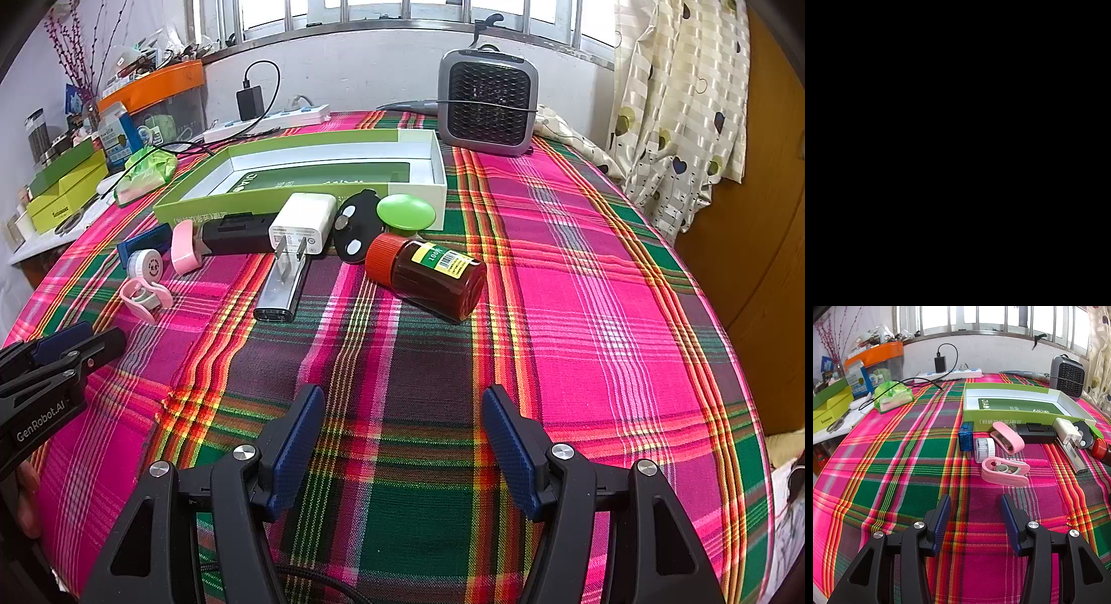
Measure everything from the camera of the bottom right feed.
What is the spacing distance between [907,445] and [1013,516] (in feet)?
0.550

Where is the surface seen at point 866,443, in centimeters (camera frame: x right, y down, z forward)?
(-17.5, -2.4, 21.3)

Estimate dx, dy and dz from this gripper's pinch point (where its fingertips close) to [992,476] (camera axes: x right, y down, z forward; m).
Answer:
(0.017, -0.021, 0.001)

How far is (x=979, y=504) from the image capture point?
122 mm

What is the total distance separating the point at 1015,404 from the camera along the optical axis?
10.43 inches

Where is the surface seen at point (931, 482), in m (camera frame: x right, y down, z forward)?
(-0.032, 0.028, 0.144)

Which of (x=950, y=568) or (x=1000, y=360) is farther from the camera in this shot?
(x=1000, y=360)

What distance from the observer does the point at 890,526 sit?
4.27 inches

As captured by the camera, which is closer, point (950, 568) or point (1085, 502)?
point (950, 568)

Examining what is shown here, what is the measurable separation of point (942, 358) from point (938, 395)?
231mm

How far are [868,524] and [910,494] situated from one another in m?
0.060

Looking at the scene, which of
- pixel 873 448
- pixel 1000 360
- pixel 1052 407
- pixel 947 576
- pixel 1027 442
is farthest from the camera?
pixel 1000 360

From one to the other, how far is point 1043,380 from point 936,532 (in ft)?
2.022

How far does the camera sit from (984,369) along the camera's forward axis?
0.625 m

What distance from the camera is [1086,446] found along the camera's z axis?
0.154m

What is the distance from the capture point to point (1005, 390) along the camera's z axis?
0.938 ft

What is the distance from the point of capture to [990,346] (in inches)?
21.21

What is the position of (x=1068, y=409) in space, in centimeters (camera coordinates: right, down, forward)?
(24.1, -11.0, 24.6)

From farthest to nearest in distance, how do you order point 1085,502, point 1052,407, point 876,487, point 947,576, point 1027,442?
point 1052,407, point 1027,442, point 876,487, point 1085,502, point 947,576

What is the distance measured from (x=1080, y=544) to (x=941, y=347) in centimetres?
79.7

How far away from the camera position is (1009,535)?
80mm

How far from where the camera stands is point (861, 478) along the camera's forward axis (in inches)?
6.11

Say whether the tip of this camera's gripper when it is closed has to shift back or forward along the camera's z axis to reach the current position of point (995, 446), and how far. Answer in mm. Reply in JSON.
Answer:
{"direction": "forward", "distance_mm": 47}

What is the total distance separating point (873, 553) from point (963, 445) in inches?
4.90

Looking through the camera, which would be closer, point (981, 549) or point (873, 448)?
point (981, 549)

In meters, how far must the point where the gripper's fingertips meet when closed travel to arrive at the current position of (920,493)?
0.054

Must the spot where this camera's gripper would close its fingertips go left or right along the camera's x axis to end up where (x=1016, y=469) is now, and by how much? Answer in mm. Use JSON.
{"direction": "right", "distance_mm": 42}
